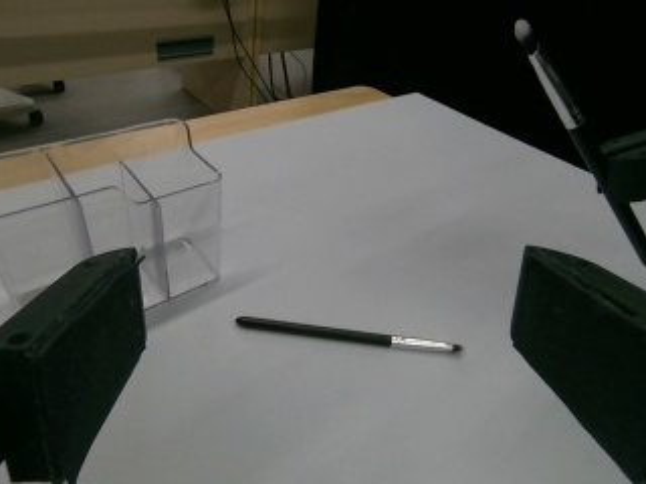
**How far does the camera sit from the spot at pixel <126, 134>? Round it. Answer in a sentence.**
Relative to the camera, the spot at pixel <126, 134> sits at a depth of 0.26 m.

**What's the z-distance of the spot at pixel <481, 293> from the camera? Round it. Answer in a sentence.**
Seen from the camera, the spot at pixel <481, 293> lies at a depth of 0.35 m.

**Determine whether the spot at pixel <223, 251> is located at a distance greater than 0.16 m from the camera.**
Yes

